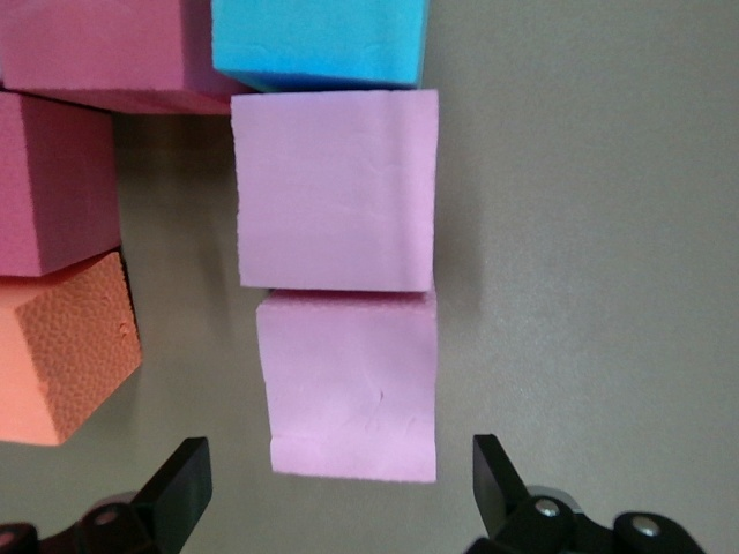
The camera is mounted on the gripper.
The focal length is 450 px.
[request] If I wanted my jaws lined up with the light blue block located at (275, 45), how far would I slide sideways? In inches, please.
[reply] 0.7 inches left
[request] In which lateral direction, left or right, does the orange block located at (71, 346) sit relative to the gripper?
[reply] left
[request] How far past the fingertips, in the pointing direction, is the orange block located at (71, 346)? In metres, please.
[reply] 0.016 metres
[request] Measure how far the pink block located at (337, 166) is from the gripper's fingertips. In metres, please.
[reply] 0.098 metres
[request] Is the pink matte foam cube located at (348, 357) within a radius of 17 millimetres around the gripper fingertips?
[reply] nope
